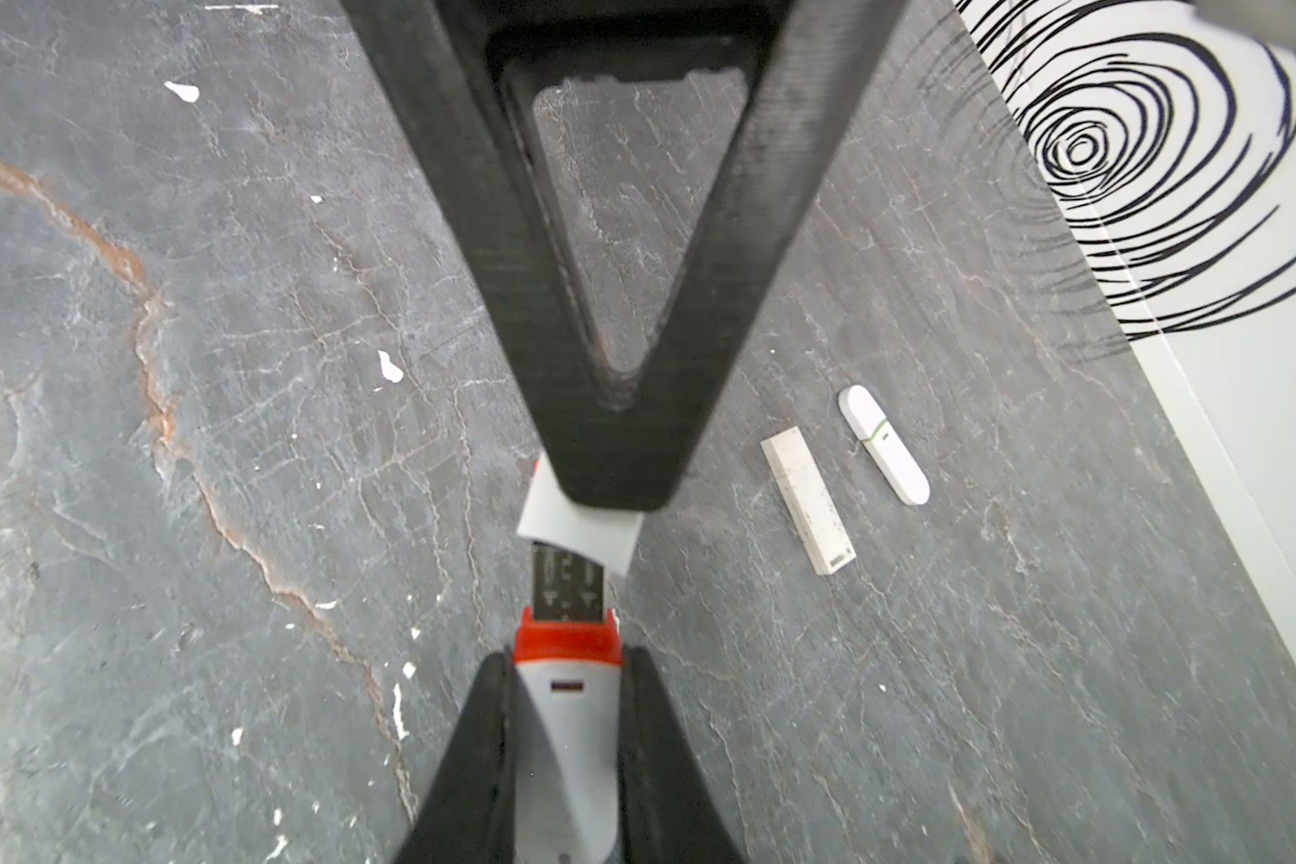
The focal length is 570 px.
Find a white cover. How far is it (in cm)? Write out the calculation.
Position in the image: (578, 532)
Endpoints: (527, 494), (636, 539)
Size in the image = √((636 - 527)² + (539 - 494)²) = 118 px
Physical size ≈ 1.8 cm
Depth = focal length × physical size / size in the image = 570 × 1.8 / 118 = 8.7 cm
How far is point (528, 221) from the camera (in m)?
0.070
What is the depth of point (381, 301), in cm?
20.3
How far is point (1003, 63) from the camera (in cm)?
49.3
